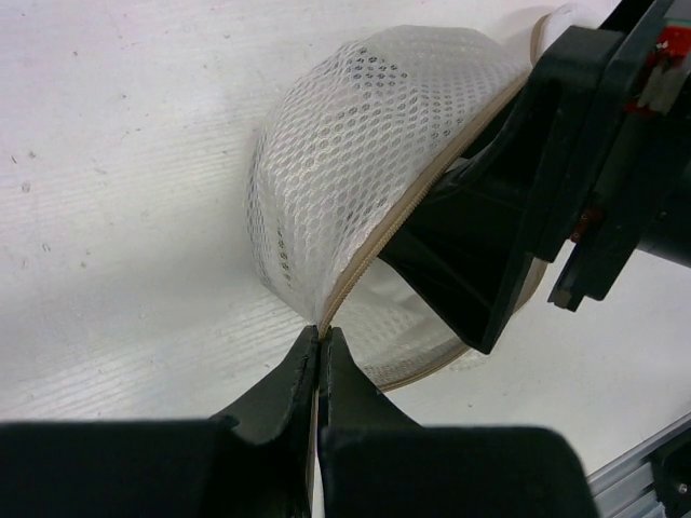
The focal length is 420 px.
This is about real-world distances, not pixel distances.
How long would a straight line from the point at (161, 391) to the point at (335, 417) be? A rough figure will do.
0.20 m

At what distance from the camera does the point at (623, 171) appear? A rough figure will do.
0.11 m

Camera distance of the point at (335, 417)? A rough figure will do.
0.07 m

